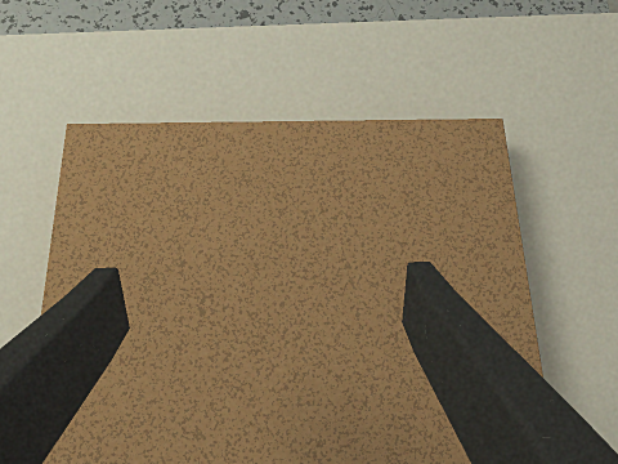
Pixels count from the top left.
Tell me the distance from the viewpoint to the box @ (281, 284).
Close to 23.5 centimeters.
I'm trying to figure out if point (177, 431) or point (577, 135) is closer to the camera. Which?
Looks like point (177, 431).
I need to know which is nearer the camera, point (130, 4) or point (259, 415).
Looks like point (259, 415).
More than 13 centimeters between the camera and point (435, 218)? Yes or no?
yes
